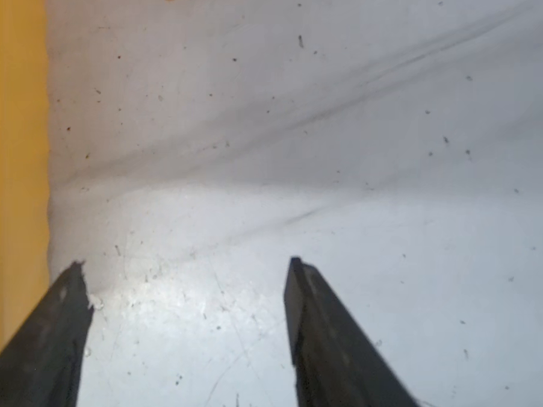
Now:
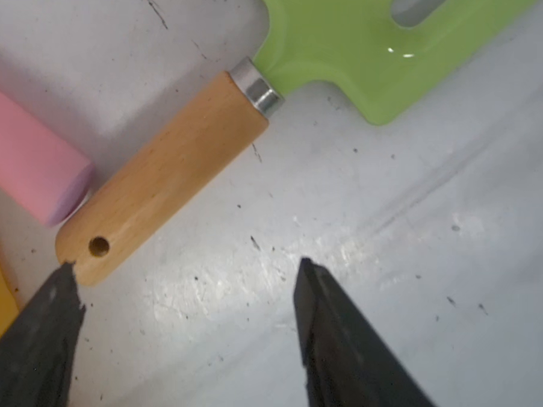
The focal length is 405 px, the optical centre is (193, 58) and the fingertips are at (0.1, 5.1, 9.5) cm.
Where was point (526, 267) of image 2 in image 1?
[510, 127]
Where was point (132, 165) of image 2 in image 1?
out of view
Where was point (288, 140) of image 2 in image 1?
out of view
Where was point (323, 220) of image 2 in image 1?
[366, 40]
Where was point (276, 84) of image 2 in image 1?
out of view
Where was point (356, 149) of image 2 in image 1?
out of view
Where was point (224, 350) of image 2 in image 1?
[233, 137]
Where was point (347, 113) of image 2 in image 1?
out of view
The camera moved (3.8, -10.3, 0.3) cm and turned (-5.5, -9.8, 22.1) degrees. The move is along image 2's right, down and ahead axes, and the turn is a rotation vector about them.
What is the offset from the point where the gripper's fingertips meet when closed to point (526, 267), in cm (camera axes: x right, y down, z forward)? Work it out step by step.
Match in image 1: (510, 127)
Lens distortion: small
Without the rotation = (510, 127) rotated by (5.5, 9.8, -22.1) degrees = (636, -64)
Disparity in y = -64 - 267 = -331 px
Pixels from centre = -64 - 58 = -122 px
Depth = (focal length × move down - pixels from centre × move ahead) / disparity = (405 × (-10.3) - (-122) × 0.3) / (-331) = (-4171.5 - (-36.6)) / (-331) = -4134.9 / (-331) = 12.5 cm
Right of the camera ≈ 10.3 cm
Down from the camera ≈ 6.0 cm
From the fingertips = (right, down, depth) - fingertips = (10.3, 6.0, 12.5) - (0.1, 5.1, 9.5) = (10.2, 0.9, 3.0) cm
Between the fingers? no
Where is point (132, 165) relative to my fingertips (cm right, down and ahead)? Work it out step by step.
Match in image 1: out of view, so can't triangulate
Depth ≈ 13.0 cm
Right of the camera ≈ -1.9 cm
Down from the camera ≈ 3.2 cm
From the fingertips = (right, down, depth) - fingertips = (-1.9, 3.2, 13.0) - (0.1, 5.1, 9.5) = (-2.0, -1.9, 3.5) cm
Between the fingers? no
